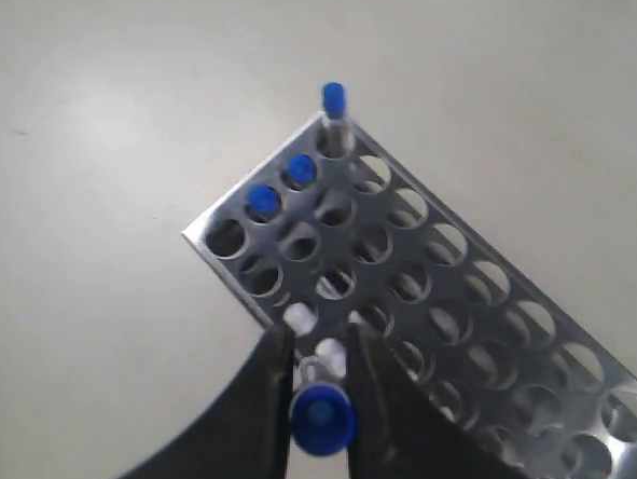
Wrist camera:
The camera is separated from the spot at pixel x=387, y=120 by 37 cm.
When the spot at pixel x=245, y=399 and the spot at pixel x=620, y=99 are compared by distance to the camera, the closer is the spot at pixel x=245, y=399.
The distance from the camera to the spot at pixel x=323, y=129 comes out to 28 cm.
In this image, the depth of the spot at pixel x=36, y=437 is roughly 34 cm.
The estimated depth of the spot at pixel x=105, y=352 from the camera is 35 cm.
